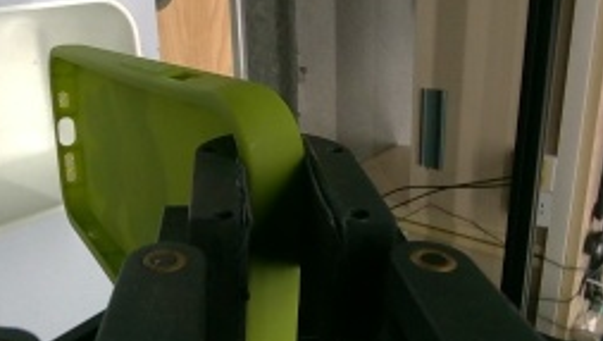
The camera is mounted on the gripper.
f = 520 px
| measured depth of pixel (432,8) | 4.3 feet. |
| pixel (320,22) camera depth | 5.2 feet. |
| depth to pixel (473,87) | 4.3 feet. |
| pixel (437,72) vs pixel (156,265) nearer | Pixel (156,265). |
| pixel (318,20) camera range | 5.1 feet. |
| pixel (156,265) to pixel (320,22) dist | 5.2 feet. |
